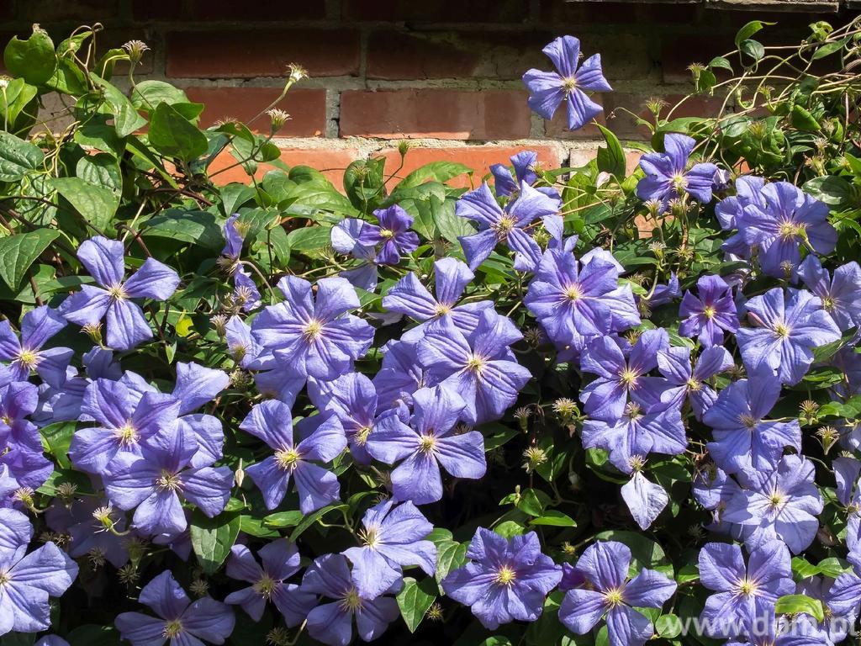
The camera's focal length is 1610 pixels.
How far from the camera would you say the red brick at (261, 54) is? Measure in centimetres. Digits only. 183.1
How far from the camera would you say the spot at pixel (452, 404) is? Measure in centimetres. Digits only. 140.7
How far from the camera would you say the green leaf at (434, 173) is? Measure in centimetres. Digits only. 172.6
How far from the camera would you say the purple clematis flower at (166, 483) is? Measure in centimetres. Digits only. 141.0
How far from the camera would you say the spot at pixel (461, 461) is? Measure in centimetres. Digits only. 140.9
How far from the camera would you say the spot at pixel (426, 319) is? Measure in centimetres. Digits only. 145.9
